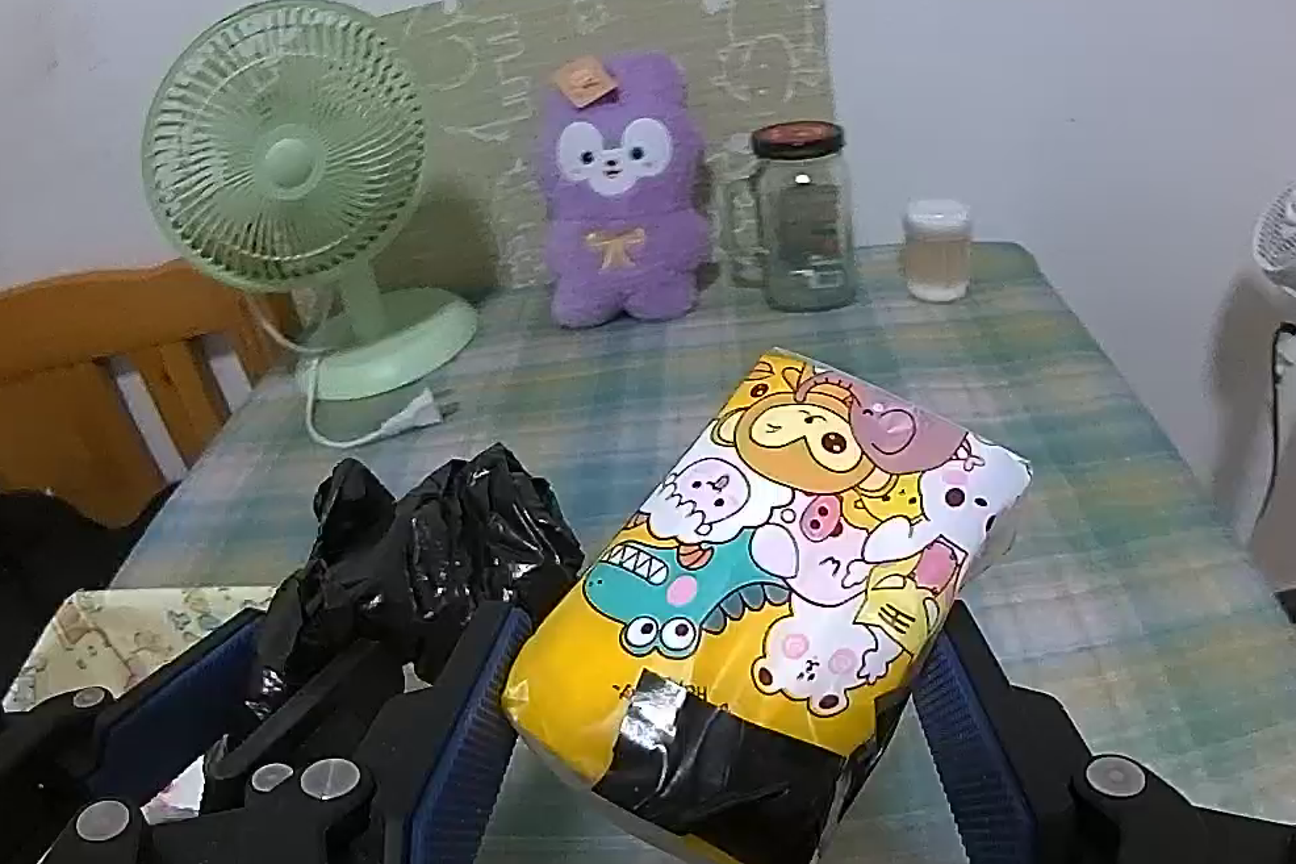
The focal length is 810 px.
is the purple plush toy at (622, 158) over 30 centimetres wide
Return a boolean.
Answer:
False
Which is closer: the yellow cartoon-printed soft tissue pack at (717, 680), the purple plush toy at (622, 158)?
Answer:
The yellow cartoon-printed soft tissue pack
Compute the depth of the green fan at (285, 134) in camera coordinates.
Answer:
Approx. 46.3 centimetres
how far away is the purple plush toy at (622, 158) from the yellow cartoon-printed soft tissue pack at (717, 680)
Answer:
Approx. 57.0 centimetres
